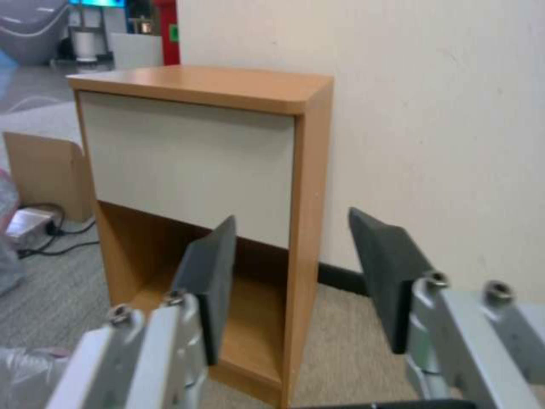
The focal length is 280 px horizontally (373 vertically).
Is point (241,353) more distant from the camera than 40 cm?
Yes.
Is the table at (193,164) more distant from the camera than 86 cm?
No.
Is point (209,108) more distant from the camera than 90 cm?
No.
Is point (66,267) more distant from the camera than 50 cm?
Yes.
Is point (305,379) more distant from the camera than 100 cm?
No.
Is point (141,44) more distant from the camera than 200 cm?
No.
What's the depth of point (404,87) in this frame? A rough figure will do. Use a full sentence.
In this image, the depth of point (404,87) is roughly 64 cm.
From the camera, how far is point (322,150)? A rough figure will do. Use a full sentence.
The distance from the camera to point (322,150) is 59 cm.
